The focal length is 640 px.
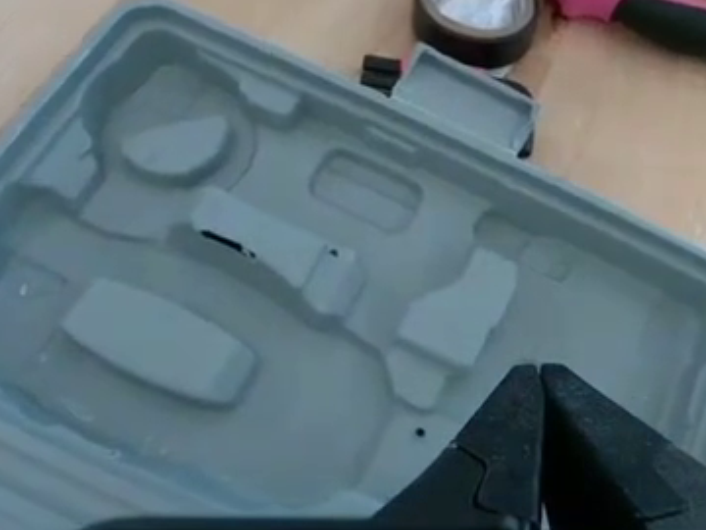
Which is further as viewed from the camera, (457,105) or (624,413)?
(457,105)

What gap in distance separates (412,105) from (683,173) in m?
0.101

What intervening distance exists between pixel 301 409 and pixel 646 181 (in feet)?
0.452

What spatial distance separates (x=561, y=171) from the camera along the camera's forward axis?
0.687 ft

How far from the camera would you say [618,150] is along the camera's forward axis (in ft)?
0.700

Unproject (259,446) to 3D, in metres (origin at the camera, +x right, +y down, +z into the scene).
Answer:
(-0.024, 0.048, 0.174)

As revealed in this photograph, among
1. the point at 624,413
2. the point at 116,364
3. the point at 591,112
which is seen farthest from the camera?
the point at 591,112

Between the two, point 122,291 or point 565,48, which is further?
point 565,48

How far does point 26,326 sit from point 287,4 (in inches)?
5.32

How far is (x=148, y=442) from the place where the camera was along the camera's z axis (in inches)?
6.87

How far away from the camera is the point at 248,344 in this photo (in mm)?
183

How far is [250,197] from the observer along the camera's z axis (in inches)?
7.79

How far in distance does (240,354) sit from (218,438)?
23mm

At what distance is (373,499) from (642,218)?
0.113 m

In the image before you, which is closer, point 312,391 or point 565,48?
point 312,391

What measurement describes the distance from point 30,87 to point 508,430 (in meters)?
0.200

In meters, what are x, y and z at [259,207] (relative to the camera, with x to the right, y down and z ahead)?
(-0.027, -0.017, 0.197)

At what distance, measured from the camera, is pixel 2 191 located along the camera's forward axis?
184 millimetres

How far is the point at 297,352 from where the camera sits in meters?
0.183

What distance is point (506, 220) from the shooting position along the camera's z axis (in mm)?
197

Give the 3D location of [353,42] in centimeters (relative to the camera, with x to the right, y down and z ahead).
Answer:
(0.1, -7.8, 22.9)

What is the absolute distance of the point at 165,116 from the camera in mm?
207

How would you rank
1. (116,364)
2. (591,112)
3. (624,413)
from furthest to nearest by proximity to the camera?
(591,112) > (116,364) > (624,413)
